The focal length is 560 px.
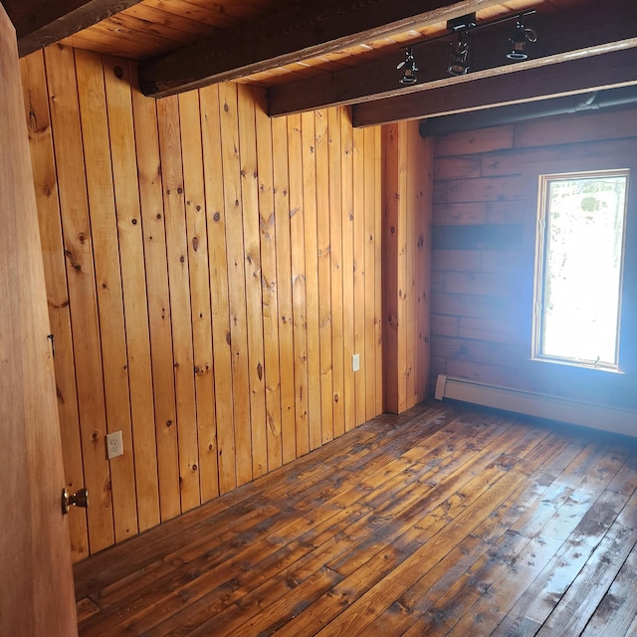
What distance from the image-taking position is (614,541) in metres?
2.61

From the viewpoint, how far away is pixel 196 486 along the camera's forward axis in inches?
119

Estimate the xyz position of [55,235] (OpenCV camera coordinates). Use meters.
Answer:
(-1.10, -0.35, 2.35)

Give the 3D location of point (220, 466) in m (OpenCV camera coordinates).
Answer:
(-0.55, 0.83, 3.15)

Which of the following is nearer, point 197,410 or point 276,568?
point 276,568

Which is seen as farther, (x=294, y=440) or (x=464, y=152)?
(x=464, y=152)

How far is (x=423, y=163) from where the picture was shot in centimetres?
437

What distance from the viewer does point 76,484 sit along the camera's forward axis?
2496mm

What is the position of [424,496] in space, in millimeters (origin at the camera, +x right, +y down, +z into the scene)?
(583, 978, 3100)

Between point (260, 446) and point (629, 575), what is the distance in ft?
6.45

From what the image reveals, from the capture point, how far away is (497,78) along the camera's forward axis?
2928mm

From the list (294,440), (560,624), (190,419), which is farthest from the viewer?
(294,440)

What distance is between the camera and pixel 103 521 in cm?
263

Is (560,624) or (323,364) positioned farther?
(323,364)

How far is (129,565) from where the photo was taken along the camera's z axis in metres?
2.51

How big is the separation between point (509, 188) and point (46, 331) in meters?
3.62

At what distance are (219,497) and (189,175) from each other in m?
1.75

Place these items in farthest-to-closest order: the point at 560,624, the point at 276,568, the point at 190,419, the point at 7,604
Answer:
the point at 190,419 → the point at 276,568 → the point at 560,624 → the point at 7,604

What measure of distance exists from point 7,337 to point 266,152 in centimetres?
251

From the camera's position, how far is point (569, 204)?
3961 mm

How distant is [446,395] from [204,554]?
8.77 ft

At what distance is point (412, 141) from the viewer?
4219mm

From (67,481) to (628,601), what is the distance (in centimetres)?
235
